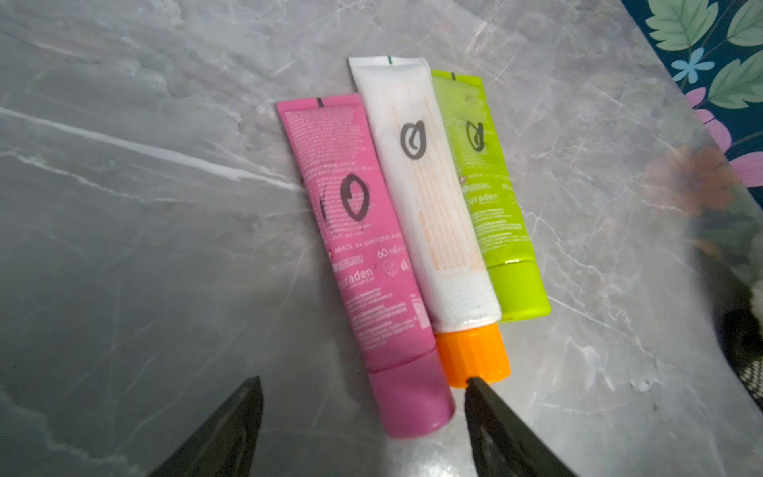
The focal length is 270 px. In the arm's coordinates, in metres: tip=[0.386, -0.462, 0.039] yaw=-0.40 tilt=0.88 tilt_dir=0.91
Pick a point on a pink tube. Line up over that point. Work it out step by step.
Pink tube: at (362, 255)
Spot straight below the gripper: (371, 389)
Offset right in the image ≈ -0.005 m
Offset up in the image ≈ 0.045 m
Image right, in the arm's axes = (cos(yaw), sin(yaw)) = (cos(-0.40), sin(-0.40)) = (0.921, -0.389)
Image up, in the arm's axes = (-sin(yaw), cos(yaw)) = (0.389, 0.921)
Move = offset right * image right + offset up * image up = -0.005 * (0.921, -0.389) + 0.045 * (0.389, 0.921) = (0.013, 0.043) m
New position = tip + move = (0.386, -0.462) + (0.013, 0.043) = (0.399, -0.419) m
Distance to move = sqrt(0.013^2 + 0.043^2) = 0.045 m
Already lined up (within 0.02 m)? 0.045 >= 0.02, so no
